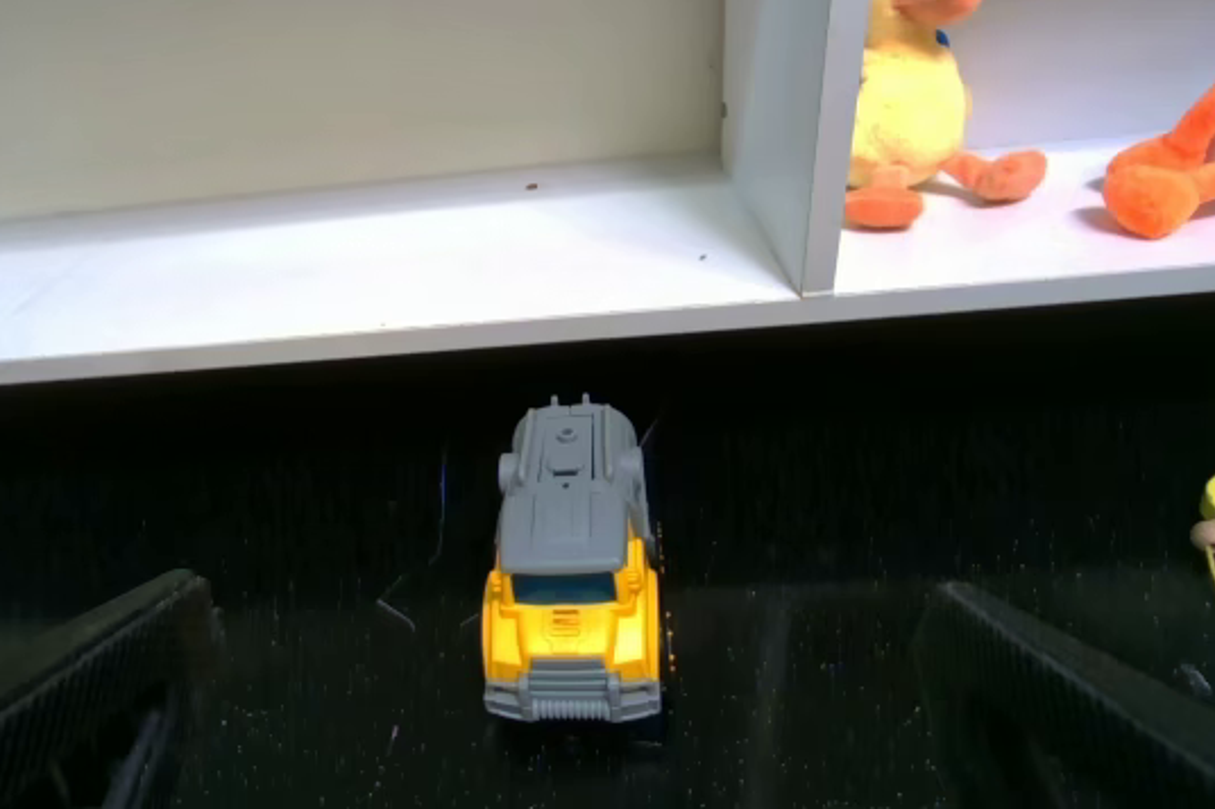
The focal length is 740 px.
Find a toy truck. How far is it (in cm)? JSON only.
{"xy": [570, 601], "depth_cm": 22.6}
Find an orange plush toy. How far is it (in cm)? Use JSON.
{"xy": [1195, 166], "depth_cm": 31.3}
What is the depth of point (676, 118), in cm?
43.8
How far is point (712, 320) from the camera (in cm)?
29.7
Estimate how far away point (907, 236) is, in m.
0.320
